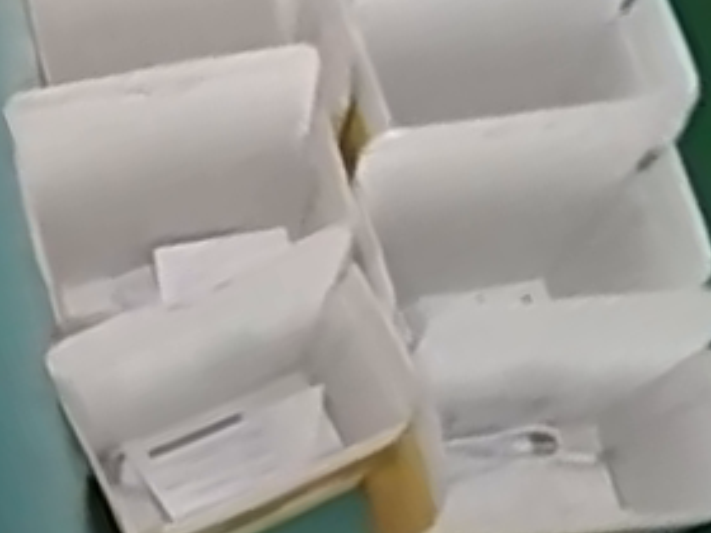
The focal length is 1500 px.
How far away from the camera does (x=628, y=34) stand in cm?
65.0

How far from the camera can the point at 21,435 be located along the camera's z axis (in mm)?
747

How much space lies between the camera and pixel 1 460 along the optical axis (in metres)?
0.742

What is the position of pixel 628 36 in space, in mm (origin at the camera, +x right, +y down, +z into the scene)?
(113, -96, 651)

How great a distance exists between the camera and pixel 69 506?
734mm

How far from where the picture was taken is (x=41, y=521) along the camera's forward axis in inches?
28.76

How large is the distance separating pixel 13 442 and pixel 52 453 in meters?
0.020

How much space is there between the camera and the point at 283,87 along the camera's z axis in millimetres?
568

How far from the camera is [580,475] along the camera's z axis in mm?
736

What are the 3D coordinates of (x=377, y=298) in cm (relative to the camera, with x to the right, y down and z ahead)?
(0.8, 1.2, 57.3)

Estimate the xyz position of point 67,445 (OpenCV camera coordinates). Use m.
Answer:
(-0.145, 0.090, 0.746)

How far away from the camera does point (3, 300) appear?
2.506 ft

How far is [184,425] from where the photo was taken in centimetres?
72.1
